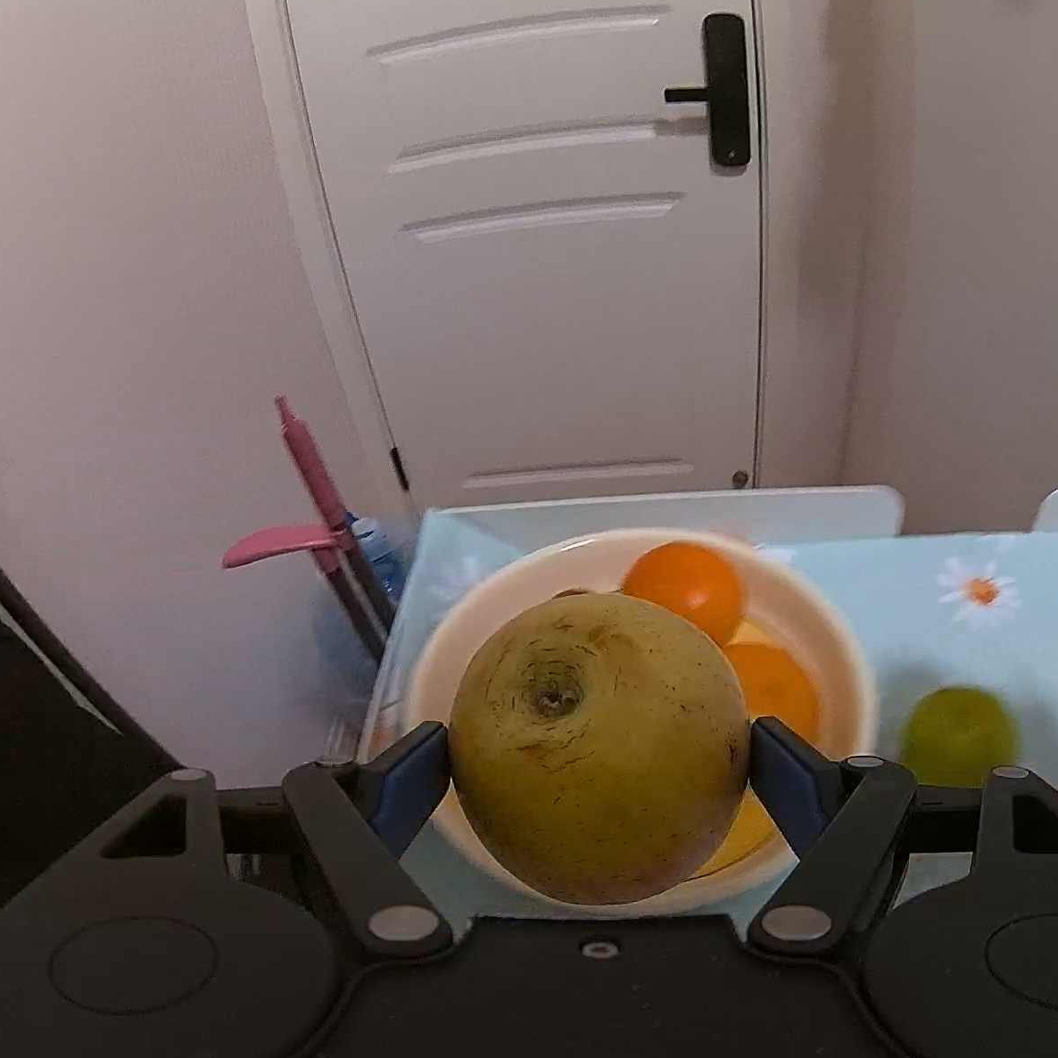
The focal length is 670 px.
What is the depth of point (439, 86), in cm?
85.2
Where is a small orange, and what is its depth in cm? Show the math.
Position in the image: (690, 580)
Opposite edges: (640, 556), (743, 611)
Size in the image = sqrt((743 - 640)^2 + (611 - 556)^2) = 117 px
Real size: about 5.4 cm
Depth = focal length * real size / size in the image = 670 * 5.4 / 117 = 30.9 cm
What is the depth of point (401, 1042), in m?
0.044
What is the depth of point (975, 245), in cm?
65.4
